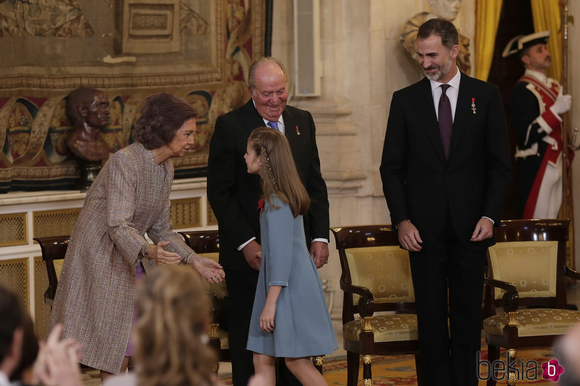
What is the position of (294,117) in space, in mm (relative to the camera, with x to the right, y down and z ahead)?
(22, -368, 8064)

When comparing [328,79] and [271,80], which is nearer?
[271,80]

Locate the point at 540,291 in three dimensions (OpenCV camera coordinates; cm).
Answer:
(145, 57, 962)

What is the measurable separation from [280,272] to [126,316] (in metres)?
0.70

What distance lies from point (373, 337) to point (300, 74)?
16.3 ft

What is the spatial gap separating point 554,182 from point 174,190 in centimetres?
351

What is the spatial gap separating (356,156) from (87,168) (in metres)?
2.68

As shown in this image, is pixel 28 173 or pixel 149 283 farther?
pixel 28 173

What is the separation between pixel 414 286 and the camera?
333 inches

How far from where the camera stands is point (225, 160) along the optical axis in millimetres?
7843

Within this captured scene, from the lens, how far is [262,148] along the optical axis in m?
7.12

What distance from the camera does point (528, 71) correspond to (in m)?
14.3

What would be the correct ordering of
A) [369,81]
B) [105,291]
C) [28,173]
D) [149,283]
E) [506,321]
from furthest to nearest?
[369,81]
[28,173]
[506,321]
[105,291]
[149,283]

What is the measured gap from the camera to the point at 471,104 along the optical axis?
819cm

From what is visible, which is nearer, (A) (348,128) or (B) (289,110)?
(B) (289,110)

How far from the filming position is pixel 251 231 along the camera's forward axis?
777 cm

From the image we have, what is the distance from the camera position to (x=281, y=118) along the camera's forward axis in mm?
8048

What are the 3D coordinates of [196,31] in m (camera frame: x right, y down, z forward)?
(-0.72, -1.24, 12.79)

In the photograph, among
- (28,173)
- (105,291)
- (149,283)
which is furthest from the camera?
(28,173)

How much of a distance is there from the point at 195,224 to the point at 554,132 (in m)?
3.40

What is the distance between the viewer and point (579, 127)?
15.8 metres

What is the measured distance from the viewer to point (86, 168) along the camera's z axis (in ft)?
38.0

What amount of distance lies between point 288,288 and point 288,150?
601 millimetres
